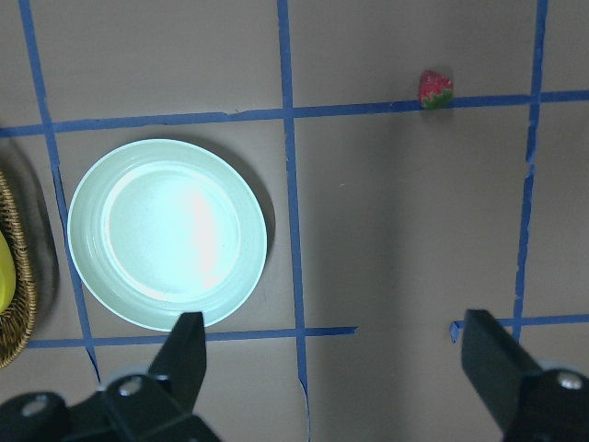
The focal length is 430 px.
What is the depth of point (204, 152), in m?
0.41
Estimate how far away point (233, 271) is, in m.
0.45
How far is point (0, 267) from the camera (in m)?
0.42
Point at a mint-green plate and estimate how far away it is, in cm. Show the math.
Pixel: (167, 227)
Edges: (69, 245), (263, 222)
Apparent size = √((263 − 69)² + (245 − 222)²) = 195 px
Real size ≈ 19.5 cm
Distance from the camera = focal length × real size ÷ apparent size = 430 × 19.5 ÷ 195 = 43.0 cm
